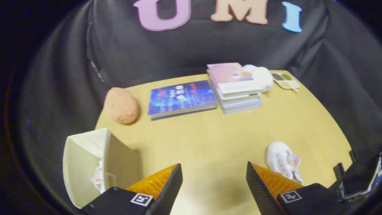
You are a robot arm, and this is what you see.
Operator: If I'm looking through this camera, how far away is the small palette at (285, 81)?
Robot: The range from the camera to the small palette at (285, 81) is 59.2 centimetres.
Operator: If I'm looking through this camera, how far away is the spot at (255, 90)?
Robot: The range from the camera to the spot at (255, 90) is 44.0 centimetres.
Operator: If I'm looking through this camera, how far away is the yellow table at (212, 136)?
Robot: The range from the camera to the yellow table at (212, 136) is 41.7 centimetres.
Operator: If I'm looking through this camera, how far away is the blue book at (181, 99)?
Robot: The range from the camera to the blue book at (181, 99) is 51.7 centimetres.
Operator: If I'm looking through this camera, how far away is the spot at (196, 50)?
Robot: The range from the camera to the spot at (196, 50) is 69.7 centimetres.
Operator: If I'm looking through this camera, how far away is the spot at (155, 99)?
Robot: The range from the camera to the spot at (155, 99) is 53.9 centimetres.
